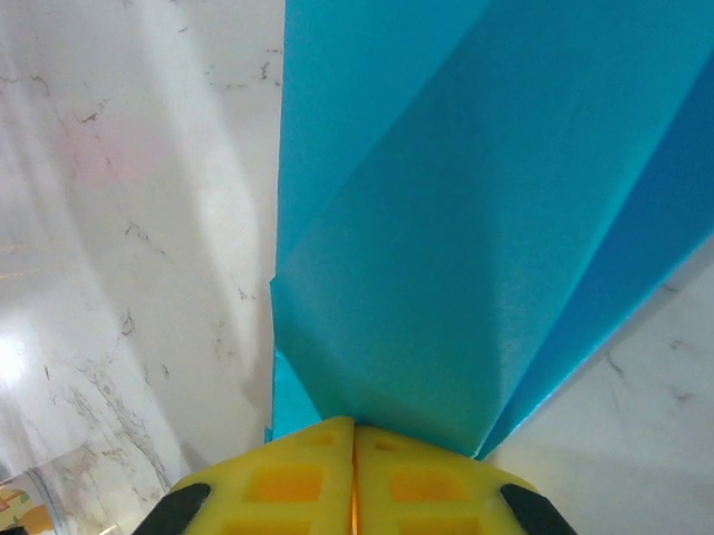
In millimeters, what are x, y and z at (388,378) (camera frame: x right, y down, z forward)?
(6, 21, 84)

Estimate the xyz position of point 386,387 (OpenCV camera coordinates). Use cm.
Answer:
(0.6, 2.3, 8.5)

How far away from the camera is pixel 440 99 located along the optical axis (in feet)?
0.22

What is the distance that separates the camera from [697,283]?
0.171ft

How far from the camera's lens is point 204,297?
120mm

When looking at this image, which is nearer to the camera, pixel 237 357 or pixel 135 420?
pixel 237 357

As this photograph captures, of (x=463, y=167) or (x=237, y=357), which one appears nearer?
(x=463, y=167)

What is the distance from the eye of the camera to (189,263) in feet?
0.40

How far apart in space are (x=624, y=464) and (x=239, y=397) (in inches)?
3.57

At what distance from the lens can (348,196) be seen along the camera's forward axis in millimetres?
82

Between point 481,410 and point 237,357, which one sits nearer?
point 481,410

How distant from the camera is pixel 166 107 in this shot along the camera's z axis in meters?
0.11

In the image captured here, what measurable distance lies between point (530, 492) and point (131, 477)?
0.18 m

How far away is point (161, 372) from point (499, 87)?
13.4 cm

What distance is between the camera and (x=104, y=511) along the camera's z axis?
215 mm

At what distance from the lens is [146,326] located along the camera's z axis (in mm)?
146

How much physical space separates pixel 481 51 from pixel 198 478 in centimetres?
7.5
